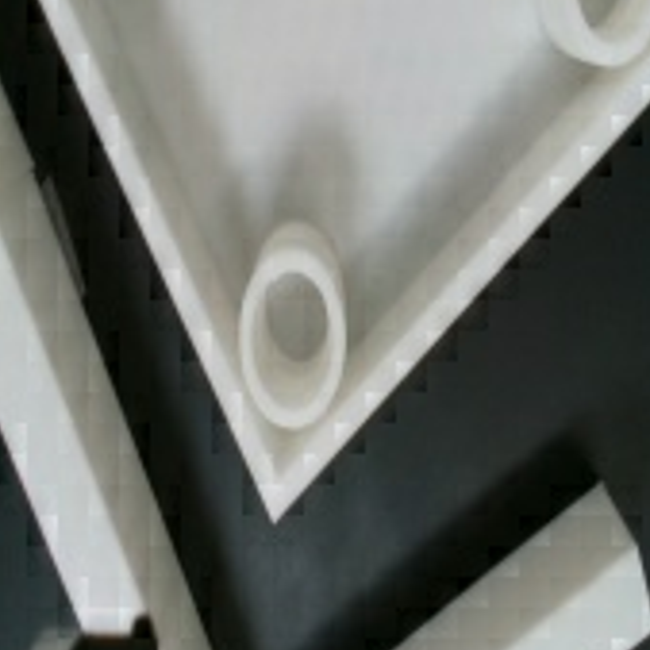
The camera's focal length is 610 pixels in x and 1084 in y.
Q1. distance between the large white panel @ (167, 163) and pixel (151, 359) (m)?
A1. Close to 0.041 meters.

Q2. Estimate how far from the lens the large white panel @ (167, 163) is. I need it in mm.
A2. The camera is 199 millimeters from the large white panel @ (167, 163).

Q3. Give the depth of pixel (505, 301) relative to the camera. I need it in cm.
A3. Estimated at 21.1 centimeters.

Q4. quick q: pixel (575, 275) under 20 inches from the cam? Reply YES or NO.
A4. YES

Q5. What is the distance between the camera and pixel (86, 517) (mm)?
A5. Close to 196 millimeters.

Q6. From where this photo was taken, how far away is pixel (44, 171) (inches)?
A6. The camera is 8.2 inches from pixel (44, 171).

